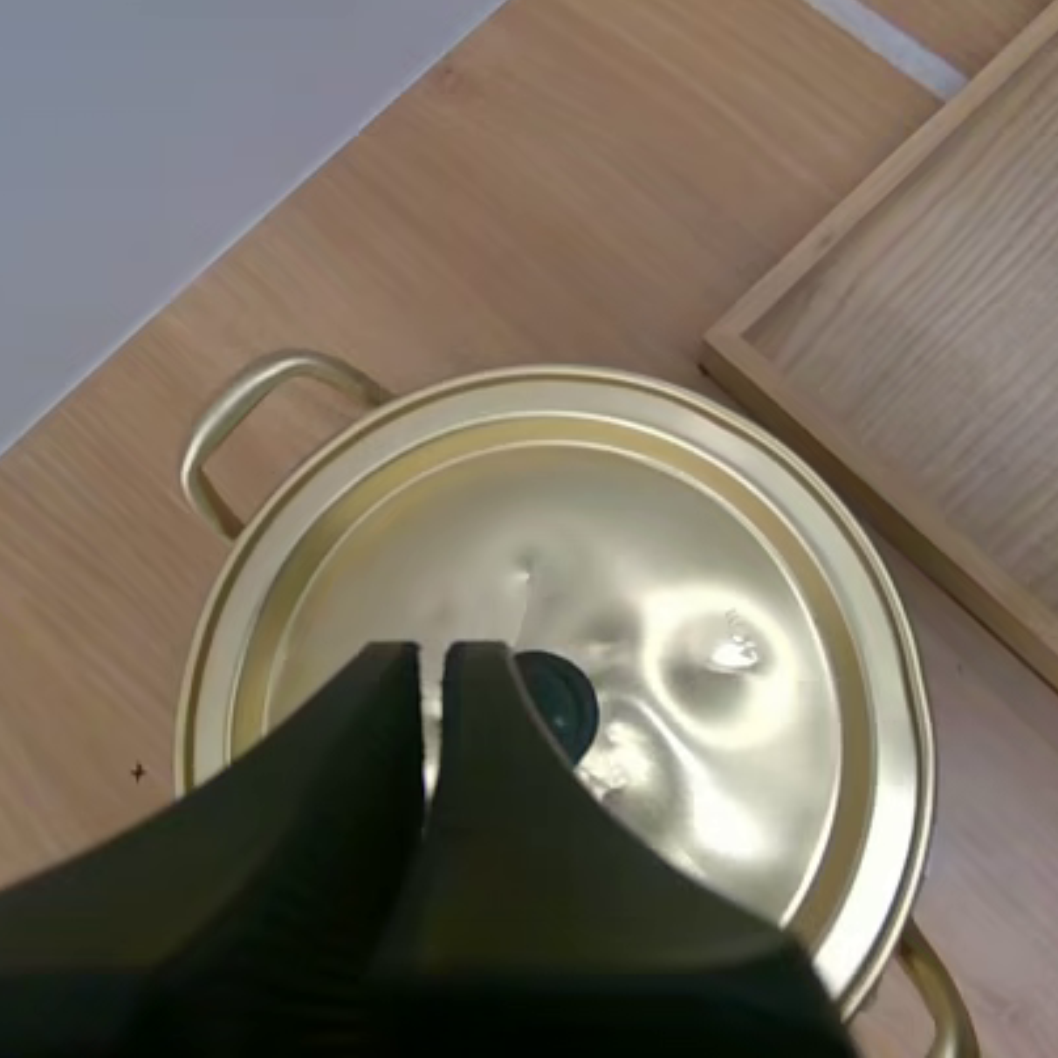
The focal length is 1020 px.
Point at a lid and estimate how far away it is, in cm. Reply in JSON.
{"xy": [593, 519], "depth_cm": 24.3}
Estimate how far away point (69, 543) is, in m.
0.332
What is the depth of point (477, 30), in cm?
36.7
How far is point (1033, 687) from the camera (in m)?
0.285
